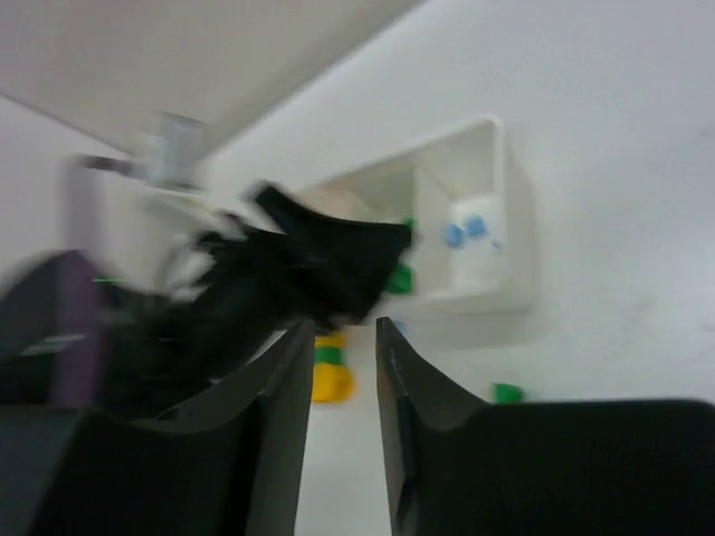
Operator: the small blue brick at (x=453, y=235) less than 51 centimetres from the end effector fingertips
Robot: Yes
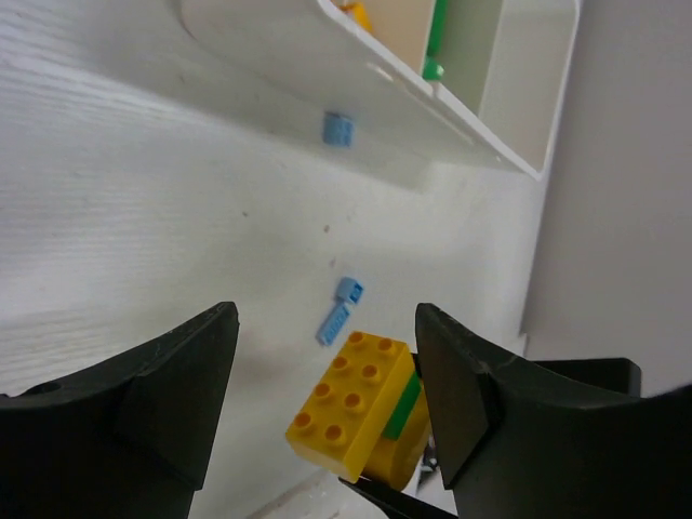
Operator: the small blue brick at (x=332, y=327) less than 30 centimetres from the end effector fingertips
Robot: Yes
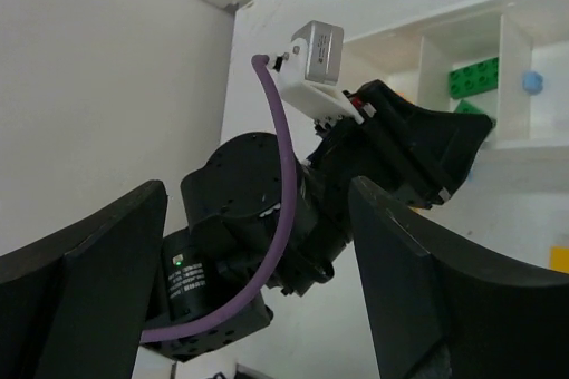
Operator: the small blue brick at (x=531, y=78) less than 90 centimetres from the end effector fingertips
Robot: Yes
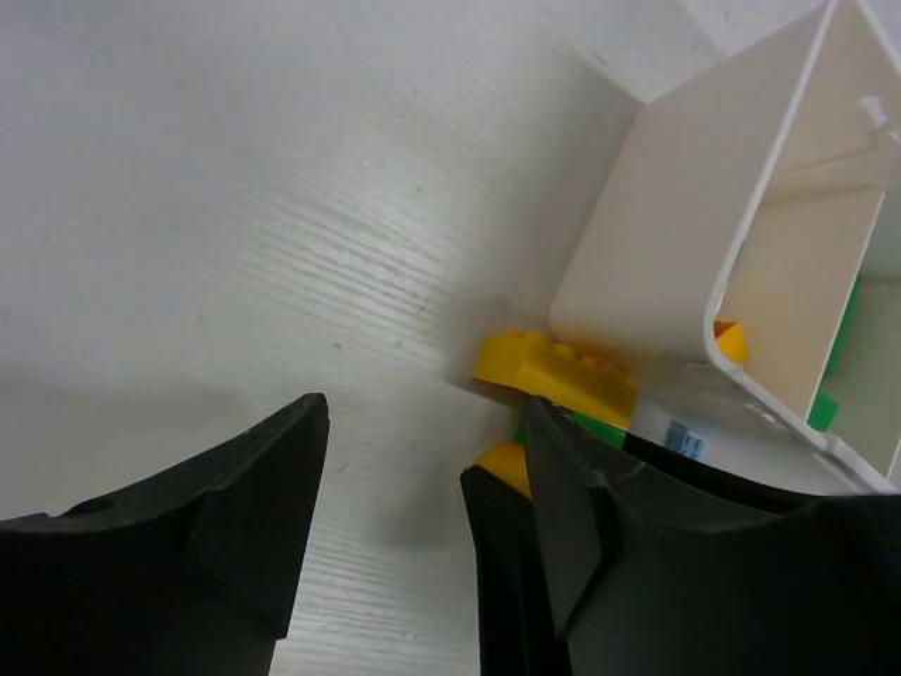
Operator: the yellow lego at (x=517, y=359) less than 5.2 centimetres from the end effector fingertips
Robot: No
